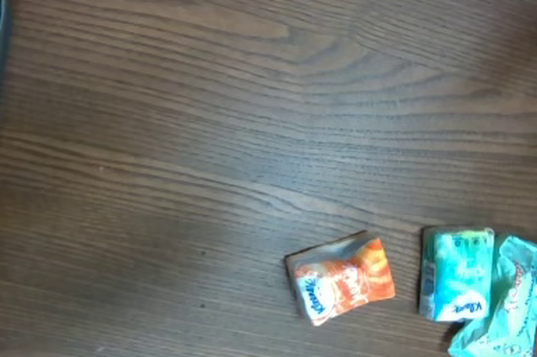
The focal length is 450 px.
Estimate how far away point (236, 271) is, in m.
0.362
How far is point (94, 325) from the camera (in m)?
0.351
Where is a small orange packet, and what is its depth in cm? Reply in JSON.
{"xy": [341, 272], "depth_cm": 34.1}
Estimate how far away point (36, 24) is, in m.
0.319
